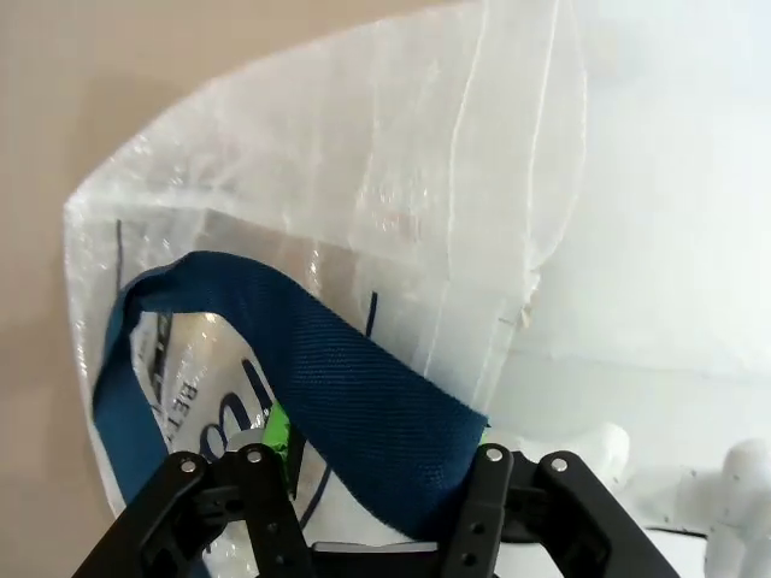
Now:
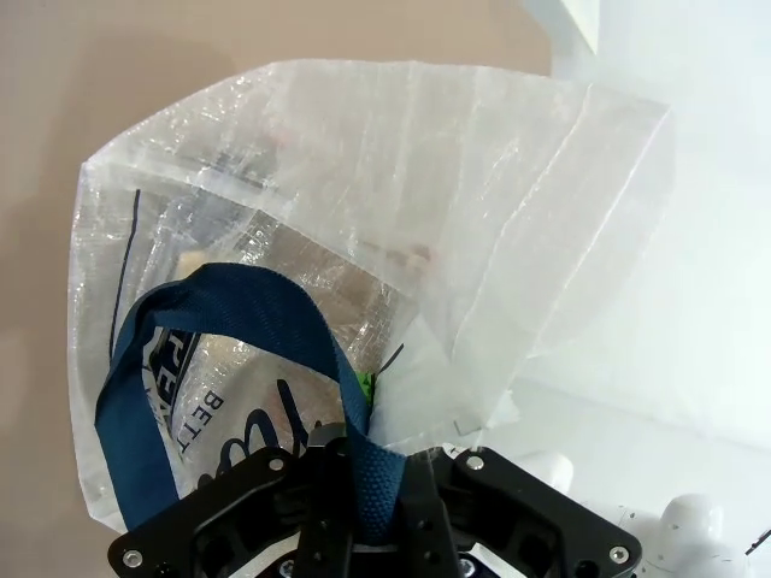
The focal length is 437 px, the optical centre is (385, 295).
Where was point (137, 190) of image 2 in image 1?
[118, 220]
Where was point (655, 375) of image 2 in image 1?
[695, 326]
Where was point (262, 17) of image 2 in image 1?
[209, 44]
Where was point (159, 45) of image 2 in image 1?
[117, 88]
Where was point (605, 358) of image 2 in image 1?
[642, 318]
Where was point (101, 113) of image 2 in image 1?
[76, 158]
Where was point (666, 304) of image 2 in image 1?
[692, 251]
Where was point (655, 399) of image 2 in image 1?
[700, 351]
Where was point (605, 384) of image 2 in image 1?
[647, 345]
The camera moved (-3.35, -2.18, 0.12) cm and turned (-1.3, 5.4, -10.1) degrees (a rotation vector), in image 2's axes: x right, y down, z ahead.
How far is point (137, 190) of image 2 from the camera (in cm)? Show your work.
Same point in image 1: (118, 220)
Lens distortion: too large to triangulate
Estimated depth ≈ 20.7 cm
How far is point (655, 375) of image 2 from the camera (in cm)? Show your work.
Same point in image 1: (695, 326)
Lens distortion: too large to triangulate
Estimated depth ≈ 90.1 cm
